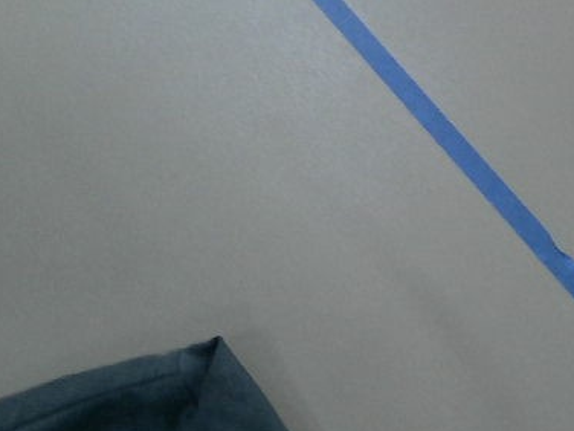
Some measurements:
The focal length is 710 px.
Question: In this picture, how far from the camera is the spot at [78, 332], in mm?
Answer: 302 mm.

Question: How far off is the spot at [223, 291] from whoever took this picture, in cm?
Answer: 29.6 cm.

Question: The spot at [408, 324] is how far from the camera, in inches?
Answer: 11.0 in.

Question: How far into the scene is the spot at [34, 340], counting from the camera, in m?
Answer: 0.305 m.

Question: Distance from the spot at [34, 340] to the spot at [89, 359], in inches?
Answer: 1.0 in.

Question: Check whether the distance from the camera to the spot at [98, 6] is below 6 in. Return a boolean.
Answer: False

